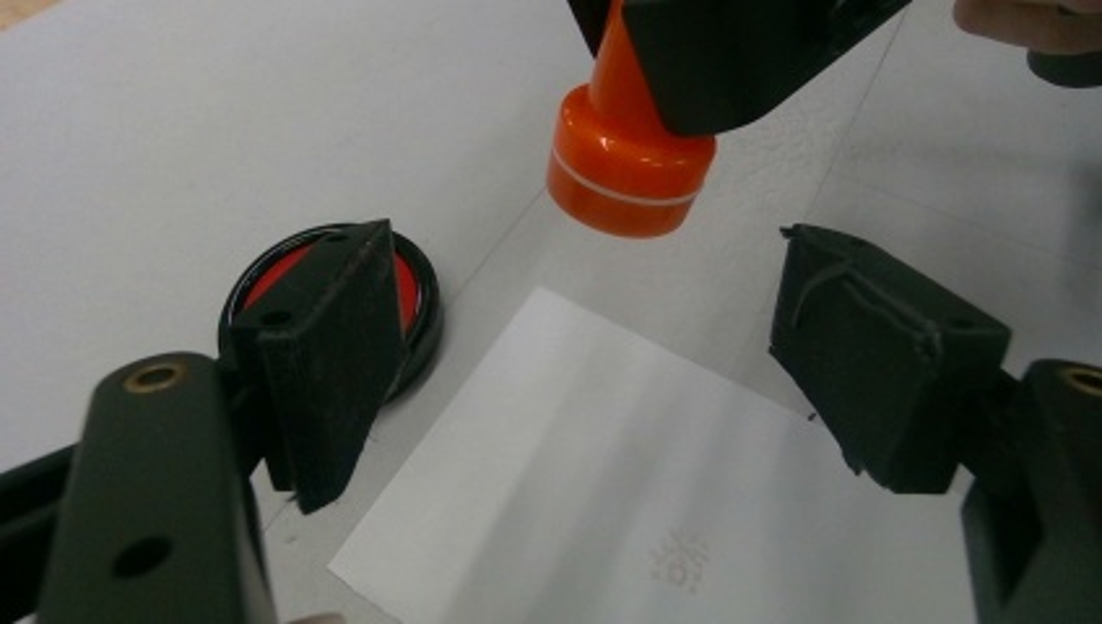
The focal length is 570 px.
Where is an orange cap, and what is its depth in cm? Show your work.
Location: (625, 170)
Edge pixels: (567, 94), (705, 165)
Apparent size = sqrt((705 - 567)**2 + (165 - 94)**2) = 155 px
Real size ~ 2.4 cm
Distance = focal length * real size / apparent size = 570 * 2.4 / 155 = 8.8 cm
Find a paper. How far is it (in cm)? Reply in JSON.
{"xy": [614, 492], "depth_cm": 15.7}
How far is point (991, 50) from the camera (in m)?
0.261
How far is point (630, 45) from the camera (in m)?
0.074
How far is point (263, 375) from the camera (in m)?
0.071
